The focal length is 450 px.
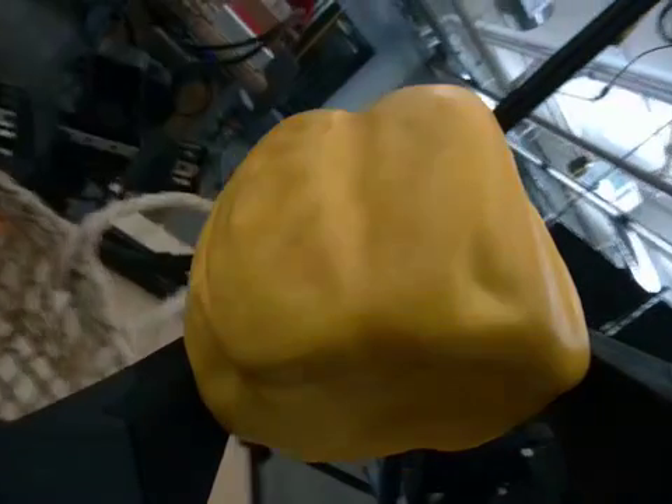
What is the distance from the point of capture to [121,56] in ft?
1.339

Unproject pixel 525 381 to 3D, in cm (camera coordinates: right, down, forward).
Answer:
(3.0, 2.1, 7.1)

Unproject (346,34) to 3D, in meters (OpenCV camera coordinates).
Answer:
(0.124, -2.532, 5.276)

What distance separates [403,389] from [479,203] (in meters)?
0.033

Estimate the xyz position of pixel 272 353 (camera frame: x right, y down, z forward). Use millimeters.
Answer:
(-10, 15, 68)

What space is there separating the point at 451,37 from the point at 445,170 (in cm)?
603.5

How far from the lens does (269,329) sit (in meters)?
0.068

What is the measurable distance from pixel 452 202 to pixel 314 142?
2.6 centimetres

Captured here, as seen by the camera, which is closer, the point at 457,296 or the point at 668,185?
the point at 457,296

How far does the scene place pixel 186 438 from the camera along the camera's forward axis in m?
0.075

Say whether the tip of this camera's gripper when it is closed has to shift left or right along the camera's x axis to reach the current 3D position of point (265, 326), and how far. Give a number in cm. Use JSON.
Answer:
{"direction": "left", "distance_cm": 2.4}

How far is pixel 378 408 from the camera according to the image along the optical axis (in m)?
0.079

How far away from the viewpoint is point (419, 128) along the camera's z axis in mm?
77

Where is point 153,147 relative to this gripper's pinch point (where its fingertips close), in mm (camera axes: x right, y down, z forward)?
(-185, -118, 321)

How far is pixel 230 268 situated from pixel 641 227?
5.752 meters

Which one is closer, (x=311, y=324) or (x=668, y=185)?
(x=311, y=324)

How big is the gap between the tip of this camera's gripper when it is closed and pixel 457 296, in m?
0.045

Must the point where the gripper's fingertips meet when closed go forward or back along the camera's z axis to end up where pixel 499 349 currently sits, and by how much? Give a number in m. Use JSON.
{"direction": "back", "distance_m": 0.042}

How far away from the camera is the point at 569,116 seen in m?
4.944

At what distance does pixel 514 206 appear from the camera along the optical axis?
70mm

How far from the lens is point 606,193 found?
4.895 metres

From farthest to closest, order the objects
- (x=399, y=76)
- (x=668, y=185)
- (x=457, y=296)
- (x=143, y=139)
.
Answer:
1. (x=399, y=76)
2. (x=668, y=185)
3. (x=143, y=139)
4. (x=457, y=296)

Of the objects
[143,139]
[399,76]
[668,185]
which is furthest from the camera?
[399,76]

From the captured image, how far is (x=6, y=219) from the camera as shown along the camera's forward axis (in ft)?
0.960

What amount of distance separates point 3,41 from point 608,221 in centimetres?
557.4

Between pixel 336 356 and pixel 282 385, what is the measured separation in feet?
0.037

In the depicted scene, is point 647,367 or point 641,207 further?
point 641,207
